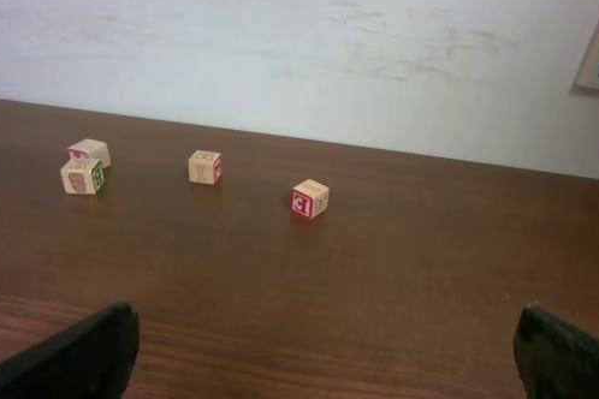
For alignment with the block at pixel (83, 170), would you move the gripper left or right? Answer: left
Find the depth of the block at pixel (83, 170). (Unit: inches) No need to be exact. Number only. Answer: 16
